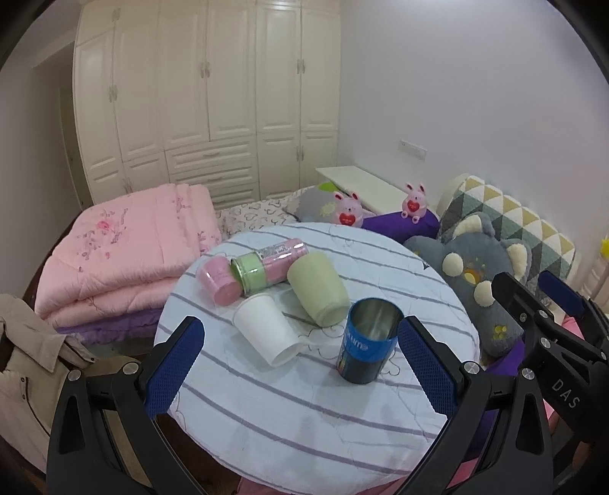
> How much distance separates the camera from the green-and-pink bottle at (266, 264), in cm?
38.9
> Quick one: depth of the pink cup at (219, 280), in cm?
36.3
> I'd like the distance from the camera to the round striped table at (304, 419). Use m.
0.232
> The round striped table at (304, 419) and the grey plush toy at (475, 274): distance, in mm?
780
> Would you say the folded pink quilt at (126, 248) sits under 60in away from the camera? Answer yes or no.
yes
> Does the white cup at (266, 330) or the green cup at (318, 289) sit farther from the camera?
green cup
